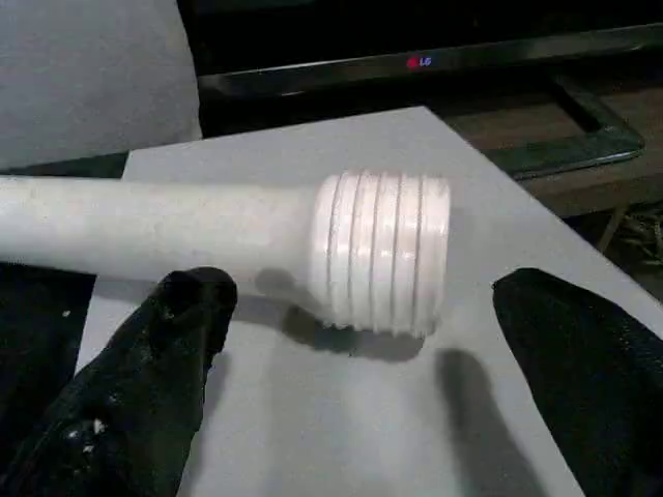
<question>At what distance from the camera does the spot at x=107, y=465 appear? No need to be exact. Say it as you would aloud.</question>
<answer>six centimetres</answer>
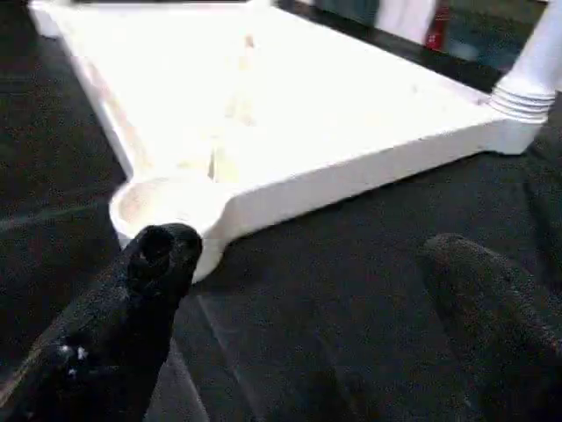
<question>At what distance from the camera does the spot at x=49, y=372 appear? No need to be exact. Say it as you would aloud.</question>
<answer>five centimetres</answer>
